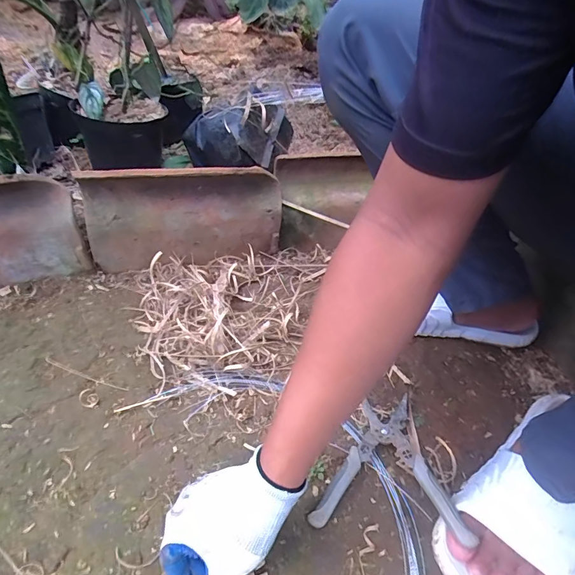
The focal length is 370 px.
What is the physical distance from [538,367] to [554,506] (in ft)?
0.808

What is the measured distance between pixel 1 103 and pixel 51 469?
476 mm

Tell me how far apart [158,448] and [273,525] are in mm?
204

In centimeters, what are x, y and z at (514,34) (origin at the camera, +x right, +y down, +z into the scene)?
(12.2, -13.6, 20.2)

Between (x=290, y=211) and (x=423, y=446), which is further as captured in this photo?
(x=290, y=211)

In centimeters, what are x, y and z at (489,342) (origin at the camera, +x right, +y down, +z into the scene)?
(31.8, 8.7, 59.0)

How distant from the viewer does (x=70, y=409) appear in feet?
1.536

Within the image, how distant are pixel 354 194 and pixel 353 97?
0.309 meters

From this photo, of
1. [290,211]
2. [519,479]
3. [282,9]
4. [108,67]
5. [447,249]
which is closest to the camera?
[447,249]

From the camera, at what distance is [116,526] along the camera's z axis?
15.66 inches

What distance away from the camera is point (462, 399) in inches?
21.14

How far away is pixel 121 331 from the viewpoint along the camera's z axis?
1.795 feet

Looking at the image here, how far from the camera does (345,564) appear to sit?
1.286 ft

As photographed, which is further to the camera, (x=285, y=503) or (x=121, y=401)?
(x=121, y=401)

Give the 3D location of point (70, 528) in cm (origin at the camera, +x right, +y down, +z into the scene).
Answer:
(-22.6, 25.1, 39.2)

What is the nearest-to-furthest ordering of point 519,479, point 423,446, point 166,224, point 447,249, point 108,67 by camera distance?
1. point 447,249
2. point 519,479
3. point 423,446
4. point 166,224
5. point 108,67

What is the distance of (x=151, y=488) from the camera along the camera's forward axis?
42.7 cm

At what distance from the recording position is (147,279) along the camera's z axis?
1.988 ft

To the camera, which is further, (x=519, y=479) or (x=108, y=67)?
(x=108, y=67)

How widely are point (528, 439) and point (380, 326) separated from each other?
10.02 inches

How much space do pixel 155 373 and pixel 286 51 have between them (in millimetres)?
1067

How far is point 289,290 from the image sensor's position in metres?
0.651

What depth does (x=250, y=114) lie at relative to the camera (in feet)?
2.010
